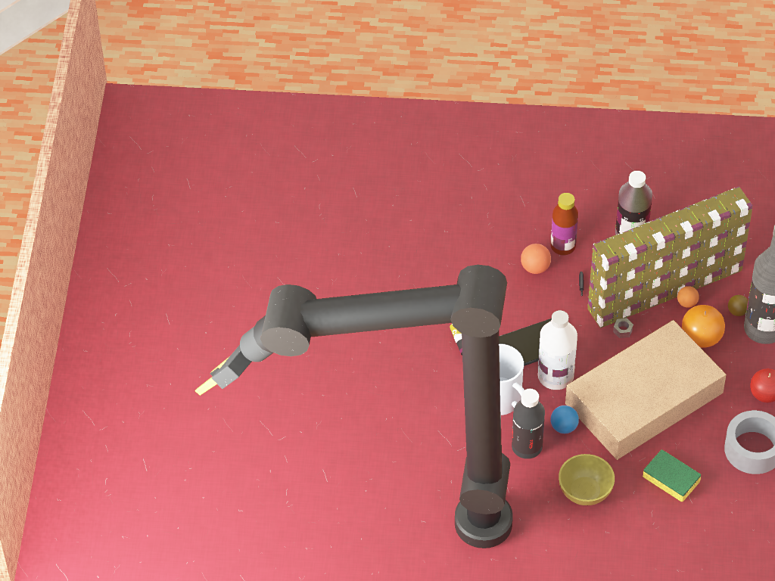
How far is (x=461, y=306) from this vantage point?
13.223 ft

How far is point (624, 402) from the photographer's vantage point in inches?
184.46

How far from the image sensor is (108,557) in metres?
4.574

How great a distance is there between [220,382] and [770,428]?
1.062m

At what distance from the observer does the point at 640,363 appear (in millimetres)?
4735

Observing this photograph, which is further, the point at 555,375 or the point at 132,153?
the point at 132,153

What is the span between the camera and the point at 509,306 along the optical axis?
16.042ft

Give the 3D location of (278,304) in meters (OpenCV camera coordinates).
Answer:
(-0.170, 0.022, 4.099)

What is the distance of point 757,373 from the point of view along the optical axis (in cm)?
473.4

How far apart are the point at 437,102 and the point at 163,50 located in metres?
1.262

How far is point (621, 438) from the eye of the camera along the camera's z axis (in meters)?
4.639

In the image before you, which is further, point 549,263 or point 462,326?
point 549,263

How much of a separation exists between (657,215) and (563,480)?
2.116ft

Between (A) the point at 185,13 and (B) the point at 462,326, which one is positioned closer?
(B) the point at 462,326

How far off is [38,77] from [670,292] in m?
1.972

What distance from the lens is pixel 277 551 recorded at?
4.579 meters

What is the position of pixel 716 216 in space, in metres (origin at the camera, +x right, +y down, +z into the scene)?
(0.599, -0.134, 4.757)

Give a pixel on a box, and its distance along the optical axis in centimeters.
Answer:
[645, 389], 470.1 centimeters
